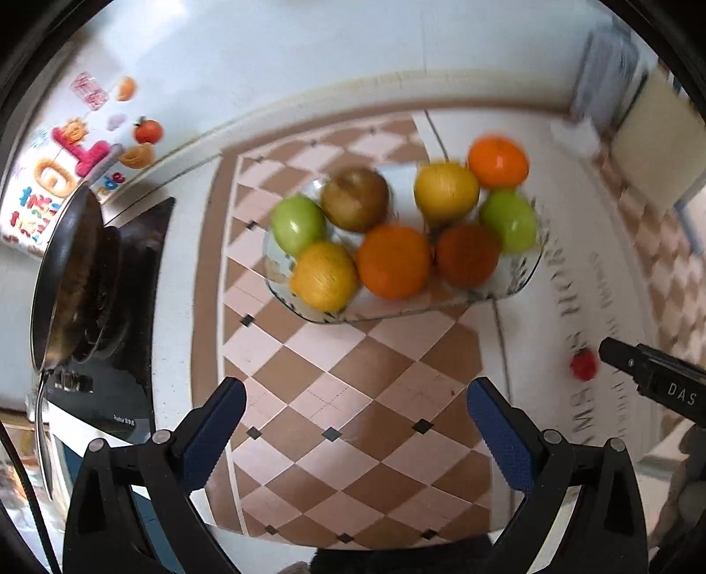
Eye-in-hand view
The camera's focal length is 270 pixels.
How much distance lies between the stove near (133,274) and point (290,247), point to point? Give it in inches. 13.2 inches
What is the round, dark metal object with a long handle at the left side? A frying pan
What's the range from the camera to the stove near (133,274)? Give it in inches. 13.6 inches
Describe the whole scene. The view looks down on a kitchen surface with a brown and white diamond pattern, with an oval plate of green, yellow, orange and brown fruits on it. A pan rests on a black stove to the left, beside a wall with colorful food stickers. Two dark gripper fingers with blue pads reach in from the bottom, and a small red item lies on the white surface to the right.
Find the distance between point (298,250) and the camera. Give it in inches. 9.5 inches
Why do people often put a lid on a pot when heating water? A lid keeps the heat in, so the water boils sooner.
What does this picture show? A robot gripper hangs over a kitchen counter with a brown and white checkered pattern, where a plate of assorted fruit sits near a stove.
